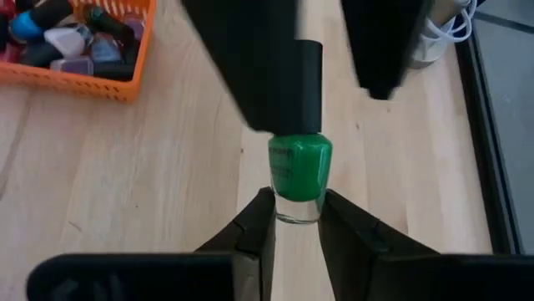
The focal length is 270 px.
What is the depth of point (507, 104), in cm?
157.2
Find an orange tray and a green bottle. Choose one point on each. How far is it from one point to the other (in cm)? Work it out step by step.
Orange tray: pixel (121, 91), depth ≈ 22.0 cm
Green bottle: pixel (299, 151), depth ≈ 8.1 cm
Gap in the image plane ≈ 13.9 cm
Depth gap = 22.0 - 8.1 = 13.9 cm
Straight-line distance = √(gap in the image plane² + depth gap²) = √(13.9² + 13.9²) = 19.7 cm
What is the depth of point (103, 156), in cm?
23.4
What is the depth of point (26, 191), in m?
0.21
